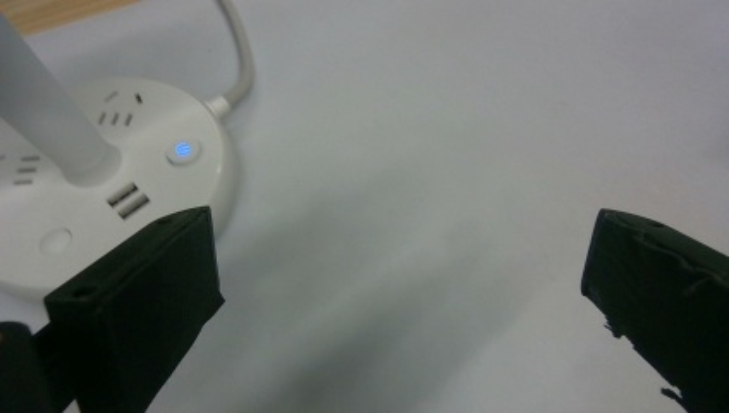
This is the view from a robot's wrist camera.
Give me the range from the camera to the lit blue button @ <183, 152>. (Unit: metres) 0.177m.
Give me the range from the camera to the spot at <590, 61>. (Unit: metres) 0.279m.
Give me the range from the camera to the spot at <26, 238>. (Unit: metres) 0.151m.
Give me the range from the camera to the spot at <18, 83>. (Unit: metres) 0.122m.
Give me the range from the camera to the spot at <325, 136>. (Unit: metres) 0.226m.
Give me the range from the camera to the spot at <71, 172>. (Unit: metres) 0.157m.
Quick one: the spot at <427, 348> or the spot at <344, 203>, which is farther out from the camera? The spot at <344, 203>.
